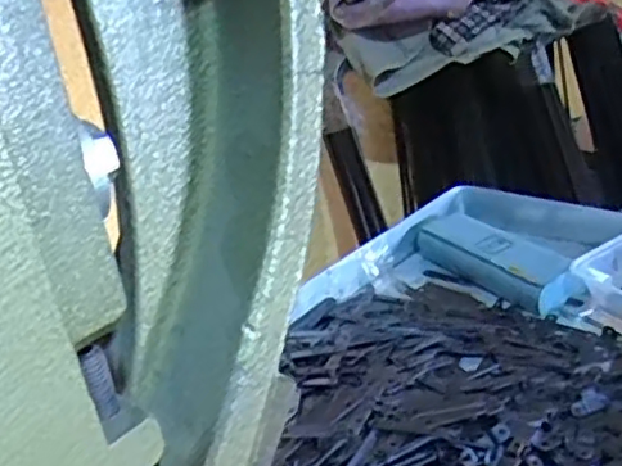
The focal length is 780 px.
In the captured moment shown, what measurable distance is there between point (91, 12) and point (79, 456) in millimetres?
100

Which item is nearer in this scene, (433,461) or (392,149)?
(433,461)

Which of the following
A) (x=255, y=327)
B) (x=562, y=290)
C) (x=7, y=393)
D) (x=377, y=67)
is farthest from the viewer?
(x=377, y=67)

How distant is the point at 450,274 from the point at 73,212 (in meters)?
0.576

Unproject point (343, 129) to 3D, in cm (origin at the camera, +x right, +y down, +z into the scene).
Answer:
(6.4, -20.3, 152.7)

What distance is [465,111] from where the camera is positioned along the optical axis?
65.84 inches

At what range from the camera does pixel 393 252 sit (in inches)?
28.50

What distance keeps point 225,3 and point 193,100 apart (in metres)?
0.026

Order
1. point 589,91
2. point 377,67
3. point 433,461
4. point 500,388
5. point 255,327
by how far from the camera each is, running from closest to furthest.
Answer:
point 255,327 < point 433,461 < point 500,388 < point 377,67 < point 589,91

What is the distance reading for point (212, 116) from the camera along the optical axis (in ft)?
0.685

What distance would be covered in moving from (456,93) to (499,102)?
9.5 cm

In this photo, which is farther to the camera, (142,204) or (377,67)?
(377,67)

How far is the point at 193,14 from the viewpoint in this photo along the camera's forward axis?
0.201m

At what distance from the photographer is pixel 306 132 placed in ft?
0.649

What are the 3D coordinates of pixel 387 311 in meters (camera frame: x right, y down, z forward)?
(0.064, 0.065, 0.654)

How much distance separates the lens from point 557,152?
5.374ft

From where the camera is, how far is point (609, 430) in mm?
478

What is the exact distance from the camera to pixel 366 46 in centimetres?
148.5

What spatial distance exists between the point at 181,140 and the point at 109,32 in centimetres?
3.3

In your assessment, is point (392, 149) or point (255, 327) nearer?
point (255, 327)

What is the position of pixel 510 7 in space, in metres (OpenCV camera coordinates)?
(0.375, -0.424, 1.445)

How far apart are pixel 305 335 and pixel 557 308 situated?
206mm

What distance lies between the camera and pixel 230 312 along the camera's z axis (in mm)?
200
